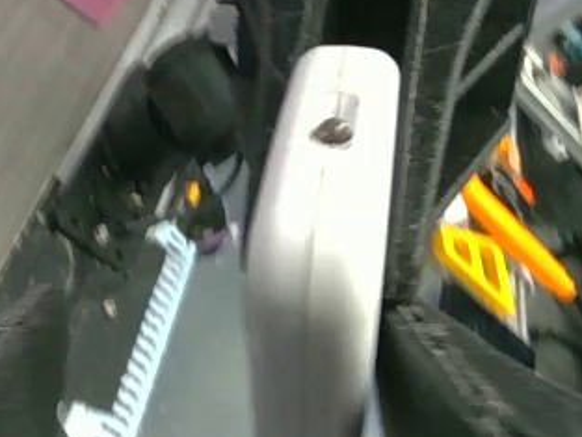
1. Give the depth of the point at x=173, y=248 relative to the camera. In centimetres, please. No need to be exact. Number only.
62
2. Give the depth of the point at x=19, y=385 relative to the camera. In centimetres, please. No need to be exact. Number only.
10
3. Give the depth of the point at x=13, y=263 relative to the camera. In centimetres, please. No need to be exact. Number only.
52
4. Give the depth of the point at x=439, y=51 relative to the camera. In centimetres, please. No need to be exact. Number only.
14
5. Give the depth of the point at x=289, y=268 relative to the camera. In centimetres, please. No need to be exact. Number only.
10
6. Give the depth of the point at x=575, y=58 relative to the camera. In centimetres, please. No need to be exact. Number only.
154
